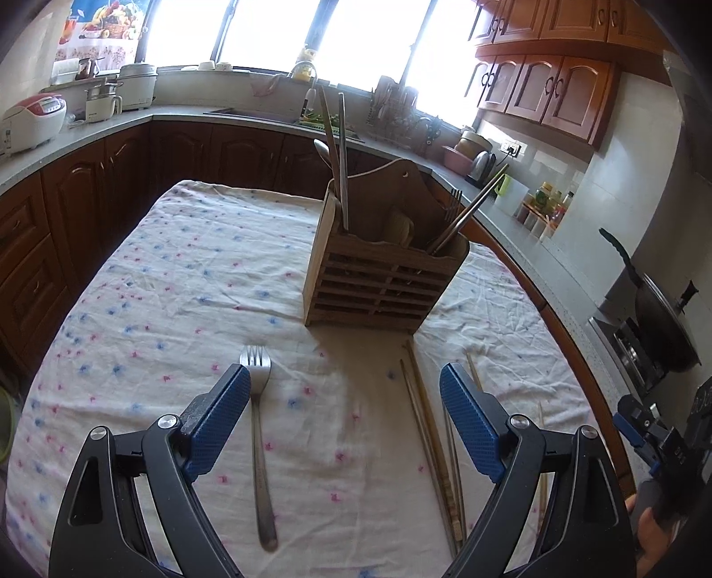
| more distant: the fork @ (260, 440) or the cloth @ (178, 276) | the cloth |
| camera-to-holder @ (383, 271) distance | 26 centimetres |
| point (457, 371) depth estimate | 10 centimetres |
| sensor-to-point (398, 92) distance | 125 centimetres |
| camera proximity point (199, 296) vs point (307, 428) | point (307, 428) |
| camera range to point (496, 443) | 6 centimetres |
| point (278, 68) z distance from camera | 135 centimetres |
